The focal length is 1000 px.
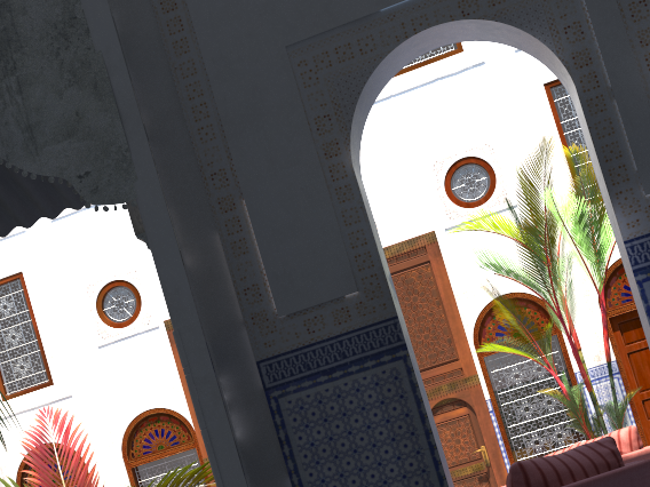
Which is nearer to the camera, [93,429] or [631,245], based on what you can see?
[631,245]

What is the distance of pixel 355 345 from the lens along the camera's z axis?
9.89ft

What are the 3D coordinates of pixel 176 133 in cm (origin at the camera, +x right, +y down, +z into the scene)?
(-46, -33, 329)

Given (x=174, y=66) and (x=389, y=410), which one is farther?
(x=174, y=66)

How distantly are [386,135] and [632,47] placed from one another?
5016mm

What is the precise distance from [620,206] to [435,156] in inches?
196

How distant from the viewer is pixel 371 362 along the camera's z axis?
2.99m

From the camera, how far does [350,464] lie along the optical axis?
295 cm

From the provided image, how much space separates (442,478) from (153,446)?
17.8 feet

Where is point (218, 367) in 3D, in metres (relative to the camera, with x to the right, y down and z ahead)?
(-0.33, 0.38, 3.11)

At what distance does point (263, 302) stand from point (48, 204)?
4.44 feet

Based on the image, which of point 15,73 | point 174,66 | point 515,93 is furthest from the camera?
point 515,93

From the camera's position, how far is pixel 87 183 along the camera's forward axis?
299 centimetres

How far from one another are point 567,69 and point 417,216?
4.79m

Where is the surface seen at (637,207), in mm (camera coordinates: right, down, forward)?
(895, -102, 2917)

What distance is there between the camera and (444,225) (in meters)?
7.76

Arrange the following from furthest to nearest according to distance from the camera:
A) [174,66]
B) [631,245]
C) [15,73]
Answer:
[174,66], [15,73], [631,245]

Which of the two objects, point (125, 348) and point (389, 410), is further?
point (125, 348)

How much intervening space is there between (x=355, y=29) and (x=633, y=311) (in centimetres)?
481

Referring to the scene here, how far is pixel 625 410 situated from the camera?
6605 millimetres

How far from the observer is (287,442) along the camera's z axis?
118 inches

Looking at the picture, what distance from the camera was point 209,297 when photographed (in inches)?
124

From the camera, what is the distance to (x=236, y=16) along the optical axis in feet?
10.8
